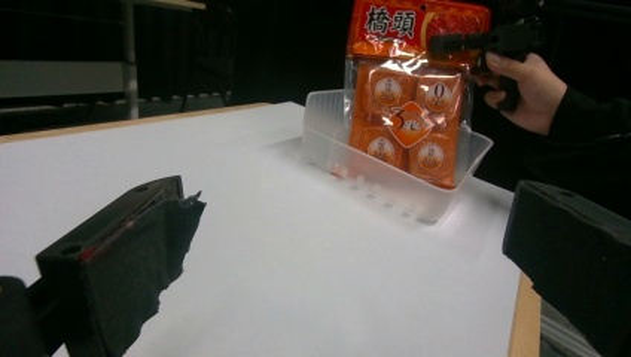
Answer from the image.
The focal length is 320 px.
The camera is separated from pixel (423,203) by 14.8 in.
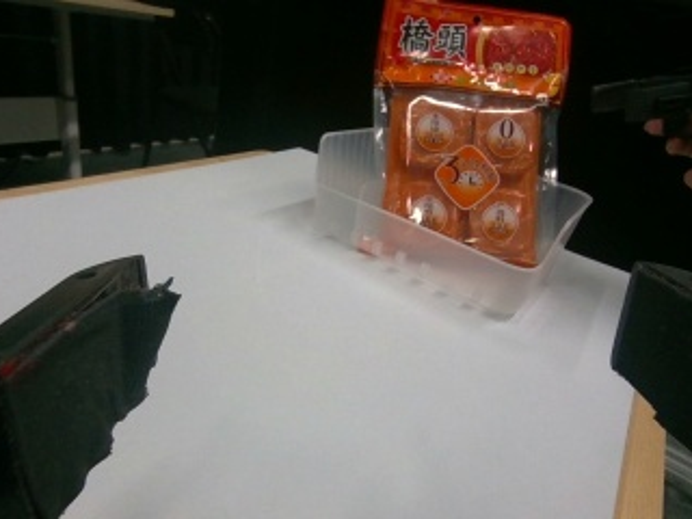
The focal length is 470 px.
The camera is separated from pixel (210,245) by 16.1 in.
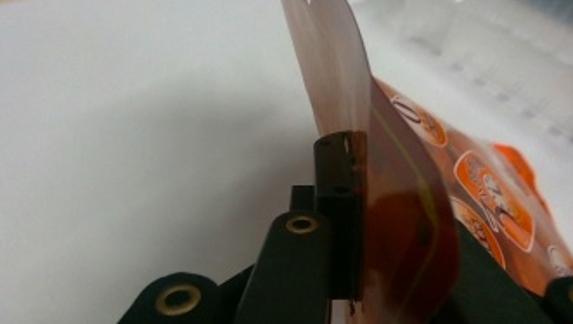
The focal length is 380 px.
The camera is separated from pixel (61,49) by 11.1 in.
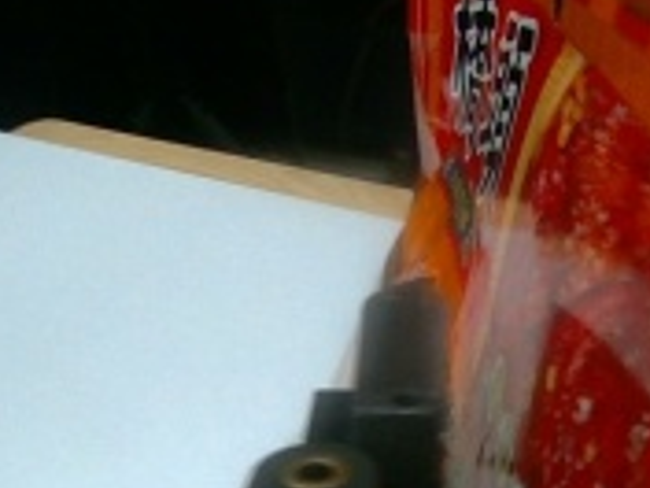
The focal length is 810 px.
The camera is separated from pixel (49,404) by 16.3 in.
